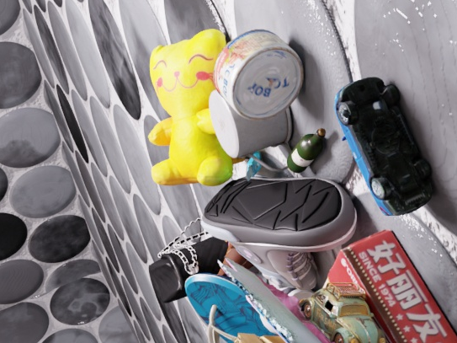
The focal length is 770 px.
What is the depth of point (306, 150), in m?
0.814
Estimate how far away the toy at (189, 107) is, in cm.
98.4
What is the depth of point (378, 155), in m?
0.632
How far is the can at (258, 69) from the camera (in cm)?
79.1
